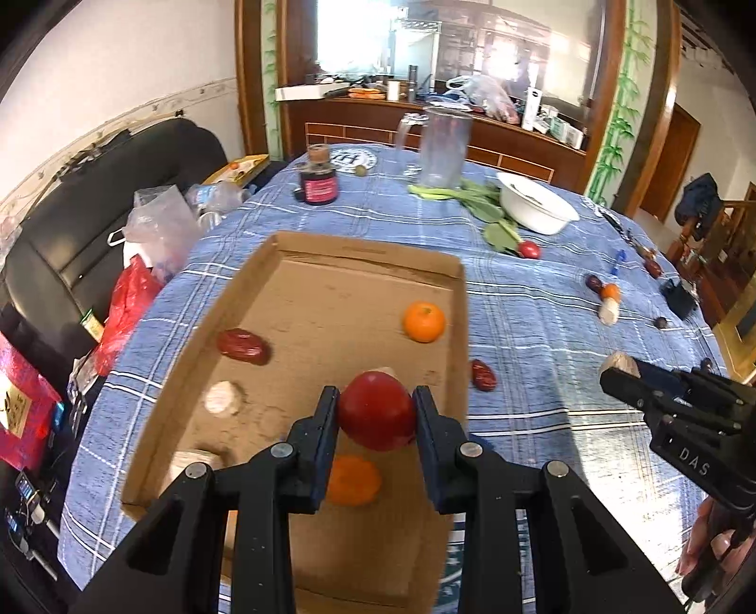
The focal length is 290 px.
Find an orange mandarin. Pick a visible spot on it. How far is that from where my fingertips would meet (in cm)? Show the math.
Where the fingertips would meet: at (376, 393), depth ≈ 13.1 cm
Orange mandarin: at (424, 322), depth ≈ 23.5 cm
Forward = object depth − fingertip depth = 23.5 − 13.1 = 10.4 cm
Right of the fingertips ≈ 3.9 cm
Down from the fingertips ≈ -3.1 cm
Total distance = √(forward² + right² + down²) = √(10.4² + 3.9² + (-3.1)²) = 11.5 cm
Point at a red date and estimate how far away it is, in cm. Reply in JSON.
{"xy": [242, 346], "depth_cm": 21.1}
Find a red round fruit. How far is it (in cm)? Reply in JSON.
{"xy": [377, 410], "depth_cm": 9.9}
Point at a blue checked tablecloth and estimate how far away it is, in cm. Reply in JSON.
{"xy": [544, 340], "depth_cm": 26.0}
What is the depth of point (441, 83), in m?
0.87
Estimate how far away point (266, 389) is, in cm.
21.2
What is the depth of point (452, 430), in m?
0.09
